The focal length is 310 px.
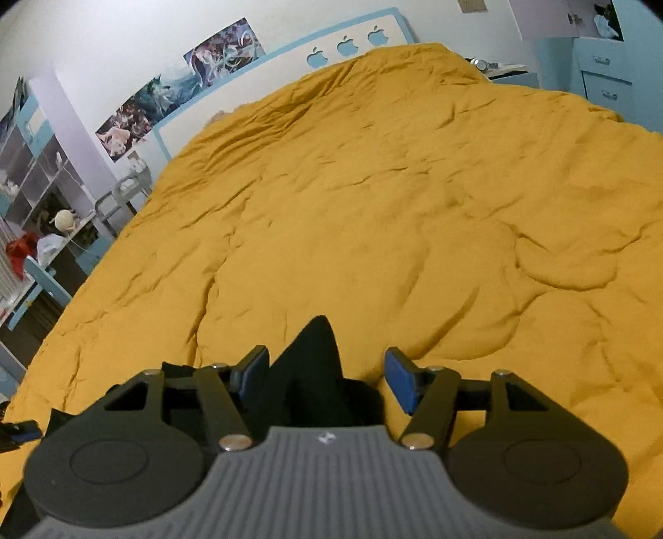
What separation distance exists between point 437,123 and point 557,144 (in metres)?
0.303

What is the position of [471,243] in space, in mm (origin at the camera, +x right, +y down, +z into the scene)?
(139, -36, 276)

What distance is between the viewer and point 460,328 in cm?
21.4

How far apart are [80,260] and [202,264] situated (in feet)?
6.039

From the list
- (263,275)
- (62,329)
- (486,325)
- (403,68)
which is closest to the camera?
(486,325)

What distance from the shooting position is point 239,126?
1273 mm

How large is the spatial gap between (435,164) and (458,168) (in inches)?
1.81

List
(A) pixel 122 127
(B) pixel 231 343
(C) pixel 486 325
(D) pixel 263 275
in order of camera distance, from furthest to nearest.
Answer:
(A) pixel 122 127
(D) pixel 263 275
(B) pixel 231 343
(C) pixel 486 325

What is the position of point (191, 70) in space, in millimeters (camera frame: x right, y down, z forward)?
(-788, -1225, 1390)

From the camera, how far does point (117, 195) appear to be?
1447mm

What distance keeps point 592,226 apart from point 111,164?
246.1 centimetres

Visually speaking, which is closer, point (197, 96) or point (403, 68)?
point (403, 68)

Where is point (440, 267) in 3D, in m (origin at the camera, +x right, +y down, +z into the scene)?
(0.103, -0.012, 0.272)

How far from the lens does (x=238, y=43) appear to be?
131.3 cm

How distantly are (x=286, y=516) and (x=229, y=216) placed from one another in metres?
0.733

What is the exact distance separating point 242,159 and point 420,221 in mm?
1065

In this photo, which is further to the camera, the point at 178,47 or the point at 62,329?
the point at 178,47

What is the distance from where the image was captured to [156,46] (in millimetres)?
1263

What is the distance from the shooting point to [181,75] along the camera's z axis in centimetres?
140.5

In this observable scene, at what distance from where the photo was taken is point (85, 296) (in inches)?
32.16

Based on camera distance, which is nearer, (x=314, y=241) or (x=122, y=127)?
(x=314, y=241)

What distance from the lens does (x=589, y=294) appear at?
167 millimetres

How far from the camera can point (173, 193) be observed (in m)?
1.252
